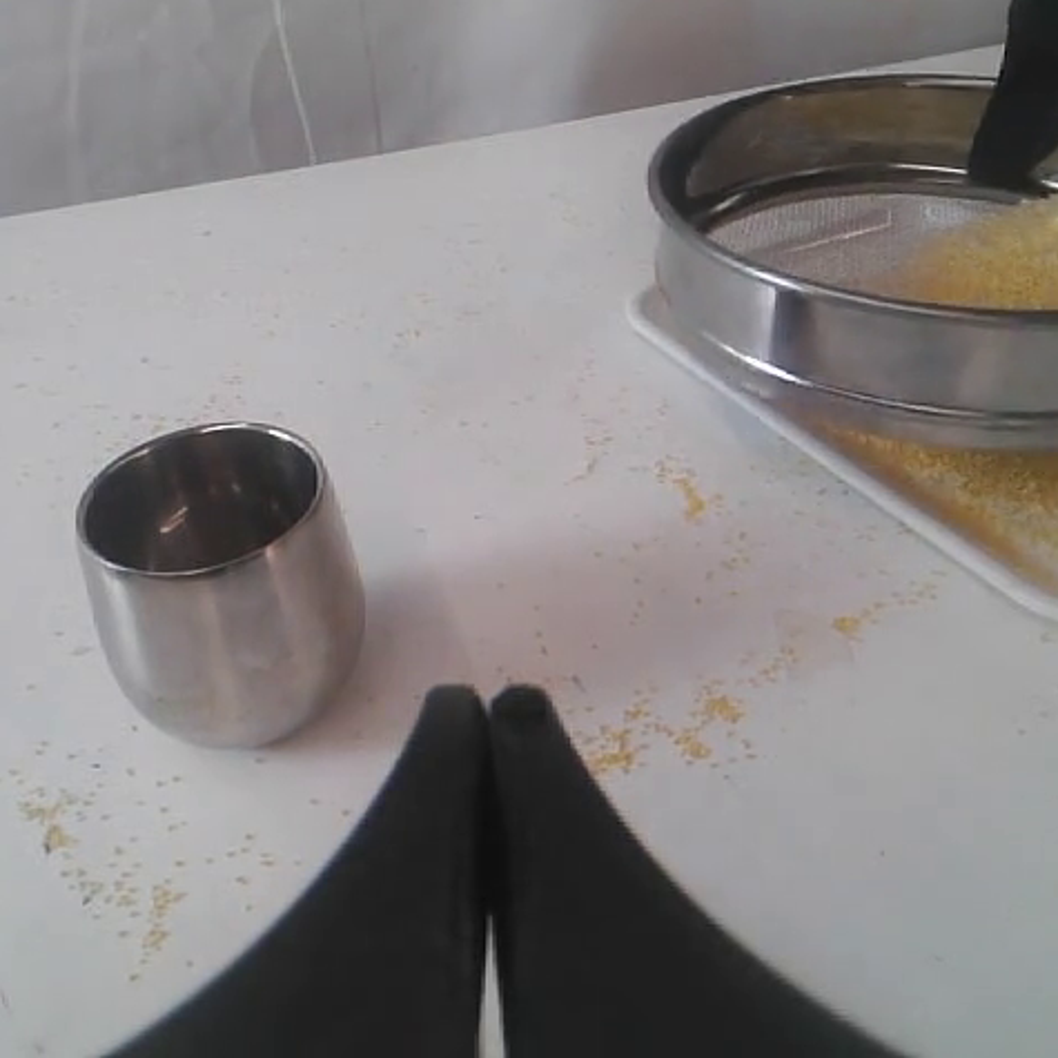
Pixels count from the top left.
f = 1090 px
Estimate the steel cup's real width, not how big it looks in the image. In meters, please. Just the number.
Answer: 0.069
